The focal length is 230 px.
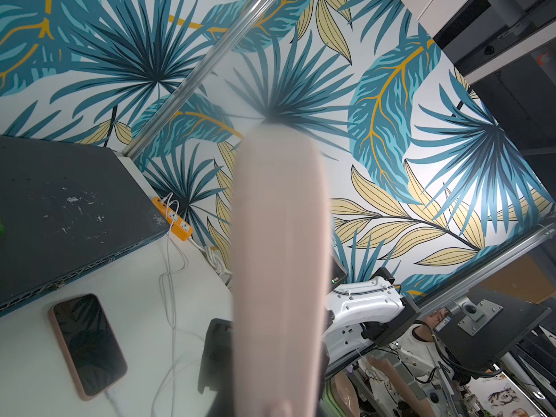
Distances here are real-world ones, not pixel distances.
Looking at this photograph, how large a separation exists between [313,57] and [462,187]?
0.581 metres

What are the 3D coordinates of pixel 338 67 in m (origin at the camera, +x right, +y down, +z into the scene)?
(0.184, -0.403, 0.727)

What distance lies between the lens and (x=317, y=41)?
72.6 centimetres

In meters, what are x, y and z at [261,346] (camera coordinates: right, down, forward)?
(-0.005, 0.038, 0.069)

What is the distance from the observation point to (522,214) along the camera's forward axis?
2.394 ft

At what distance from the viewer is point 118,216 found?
52.9cm

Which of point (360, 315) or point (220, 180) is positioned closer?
point (360, 315)

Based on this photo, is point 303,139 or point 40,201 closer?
point 303,139

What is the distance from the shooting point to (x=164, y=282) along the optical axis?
1.909 ft

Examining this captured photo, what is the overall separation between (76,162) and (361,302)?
67.3 cm

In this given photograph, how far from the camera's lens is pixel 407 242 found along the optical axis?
2.545ft

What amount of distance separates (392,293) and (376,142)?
457 mm

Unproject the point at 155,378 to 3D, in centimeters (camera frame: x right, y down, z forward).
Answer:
(-23.0, 29.7, 42.3)

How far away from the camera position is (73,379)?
323mm

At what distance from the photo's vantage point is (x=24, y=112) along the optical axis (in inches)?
18.16

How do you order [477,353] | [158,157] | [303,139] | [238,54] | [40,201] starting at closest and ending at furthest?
1. [303,139]
2. [40,201]
3. [477,353]
4. [238,54]
5. [158,157]

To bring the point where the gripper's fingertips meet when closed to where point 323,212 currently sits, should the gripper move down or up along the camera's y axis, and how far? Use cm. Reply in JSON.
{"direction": "up", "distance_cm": 4.9}

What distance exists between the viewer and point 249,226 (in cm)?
6.3

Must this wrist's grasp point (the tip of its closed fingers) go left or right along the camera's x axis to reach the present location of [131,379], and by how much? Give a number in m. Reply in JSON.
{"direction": "left", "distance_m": 0.248}

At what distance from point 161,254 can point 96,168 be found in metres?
0.261

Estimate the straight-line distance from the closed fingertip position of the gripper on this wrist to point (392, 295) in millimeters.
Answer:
411

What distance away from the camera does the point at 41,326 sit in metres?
0.331

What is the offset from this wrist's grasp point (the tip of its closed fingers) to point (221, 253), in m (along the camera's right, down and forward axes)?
(-0.206, 0.107, 0.754)

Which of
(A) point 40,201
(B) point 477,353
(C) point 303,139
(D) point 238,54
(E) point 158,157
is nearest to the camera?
(C) point 303,139

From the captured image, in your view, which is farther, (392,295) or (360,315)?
(392,295)

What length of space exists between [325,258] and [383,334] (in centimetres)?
47.3

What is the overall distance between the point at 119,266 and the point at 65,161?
0.252m
